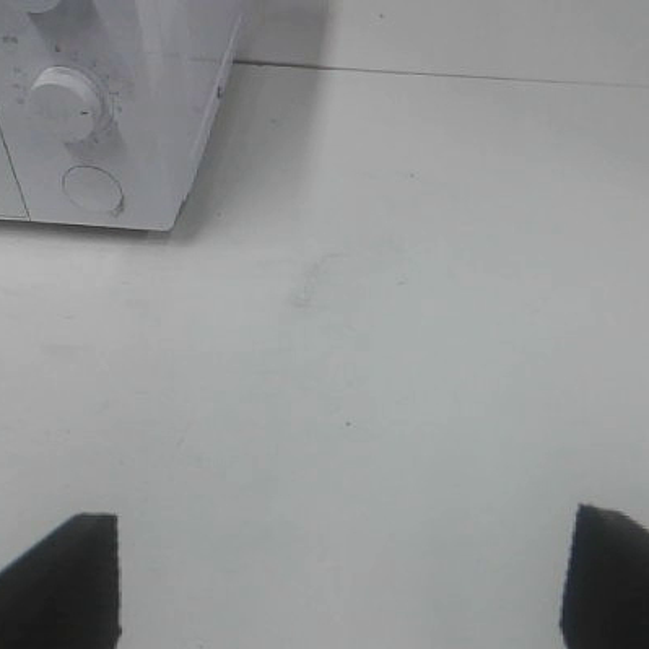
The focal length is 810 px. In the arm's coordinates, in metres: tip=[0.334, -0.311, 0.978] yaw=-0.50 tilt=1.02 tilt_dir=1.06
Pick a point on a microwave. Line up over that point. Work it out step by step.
Microwave: at (150, 145)
Where the gripper would land: below the image
Offset right in the image ≈ -0.101 m
Offset up in the image ≈ 0.340 m
Image right, in the arm's axes = (cos(yaw), sin(yaw)) = (cos(-0.50), sin(-0.50)) = (0.878, -0.479)
Image up, in the arm's axes = (-sin(yaw), cos(yaw)) = (0.479, 0.878)
Move = offset right × image right + offset up × image up = -0.101 × (0.878, -0.479) + 0.340 × (0.479, 0.878) = (0.074, 0.347) m
New position = tip + move = (0.334, -0.311) + (0.074, 0.347) = (0.408, 0.036) m
Length of the move = √(0.074² + 0.347²) = 0.355 m
Lined up to begin with (within 0.02 m)? 0.355 ≥ 0.02, so no
